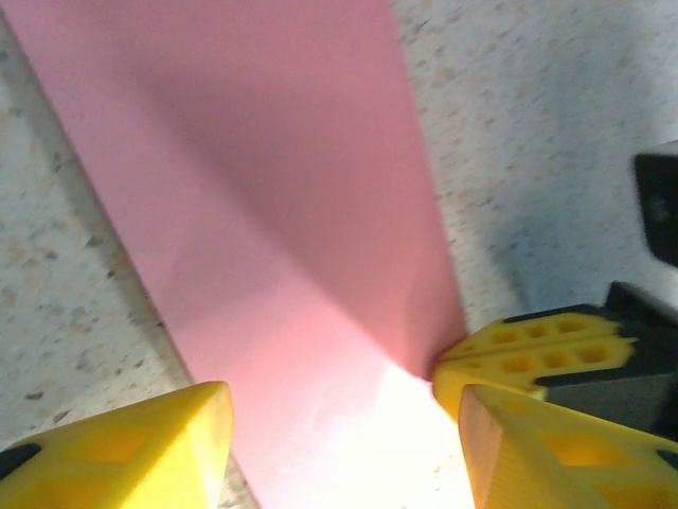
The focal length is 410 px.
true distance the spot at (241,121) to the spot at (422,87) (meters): 0.070
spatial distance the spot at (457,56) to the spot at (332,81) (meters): 0.059
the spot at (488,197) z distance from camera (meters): 0.171
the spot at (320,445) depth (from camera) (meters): 0.136
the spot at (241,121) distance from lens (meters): 0.115
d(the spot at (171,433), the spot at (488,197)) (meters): 0.147
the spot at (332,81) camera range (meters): 0.129
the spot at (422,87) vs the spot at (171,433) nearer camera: spot at (171,433)
